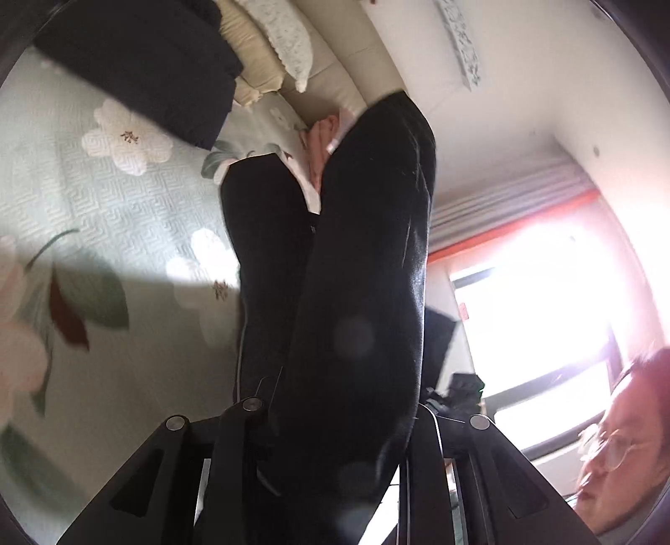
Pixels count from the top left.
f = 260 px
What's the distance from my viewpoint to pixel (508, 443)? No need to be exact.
2 inches
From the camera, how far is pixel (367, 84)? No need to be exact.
42 inches
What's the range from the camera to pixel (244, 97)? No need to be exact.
26 inches
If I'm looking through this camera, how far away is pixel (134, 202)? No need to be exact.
11 inches
